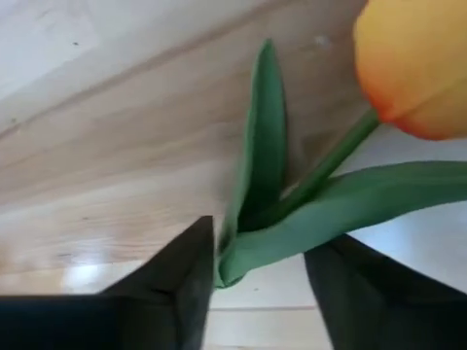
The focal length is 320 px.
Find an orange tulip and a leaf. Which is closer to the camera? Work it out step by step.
Orange tulip: at (446, 50), depth ~ 6.0 cm
Leaf: at (368, 195), depth ~ 8.6 cm
Depths: 6.0 < 8.6
Closer to the camera: orange tulip
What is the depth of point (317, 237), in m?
0.091
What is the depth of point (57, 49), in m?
0.091
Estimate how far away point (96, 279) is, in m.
0.185
